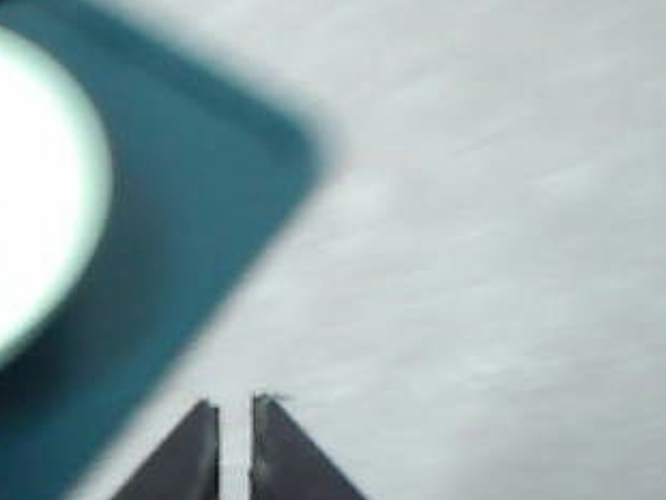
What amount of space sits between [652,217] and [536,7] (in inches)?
4.73

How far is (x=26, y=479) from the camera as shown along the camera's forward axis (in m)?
0.283

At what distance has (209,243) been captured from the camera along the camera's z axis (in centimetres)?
34.1

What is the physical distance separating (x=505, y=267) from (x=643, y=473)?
8.4 centimetres

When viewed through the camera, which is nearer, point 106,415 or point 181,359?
point 106,415

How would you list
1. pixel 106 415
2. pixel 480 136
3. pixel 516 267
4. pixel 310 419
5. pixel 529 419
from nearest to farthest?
1. pixel 106 415
2. pixel 310 419
3. pixel 529 419
4. pixel 516 267
5. pixel 480 136

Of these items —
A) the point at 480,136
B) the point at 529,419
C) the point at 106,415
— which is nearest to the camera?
the point at 106,415

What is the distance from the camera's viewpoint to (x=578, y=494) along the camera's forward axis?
0.329 m

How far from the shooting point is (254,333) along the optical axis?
1.087 ft

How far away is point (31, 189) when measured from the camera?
0.293 m

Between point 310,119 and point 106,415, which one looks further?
point 310,119

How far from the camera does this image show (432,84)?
417 mm

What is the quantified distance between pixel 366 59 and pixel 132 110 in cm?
10.8

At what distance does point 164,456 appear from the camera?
0.106 m

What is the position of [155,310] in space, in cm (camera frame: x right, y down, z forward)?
(-5.9, 2.0, 32.2)

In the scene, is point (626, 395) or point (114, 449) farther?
point (626, 395)

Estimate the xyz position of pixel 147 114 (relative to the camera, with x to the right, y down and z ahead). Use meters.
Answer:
(-0.071, -0.052, 0.367)

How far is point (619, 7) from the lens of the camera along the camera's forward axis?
476 millimetres

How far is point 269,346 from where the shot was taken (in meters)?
0.330

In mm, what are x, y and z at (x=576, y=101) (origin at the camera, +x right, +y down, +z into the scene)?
(105, -65, 432)

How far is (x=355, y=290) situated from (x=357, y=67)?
0.365ft

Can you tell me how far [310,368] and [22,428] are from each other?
3.77 inches

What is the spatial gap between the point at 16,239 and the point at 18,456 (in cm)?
6.6
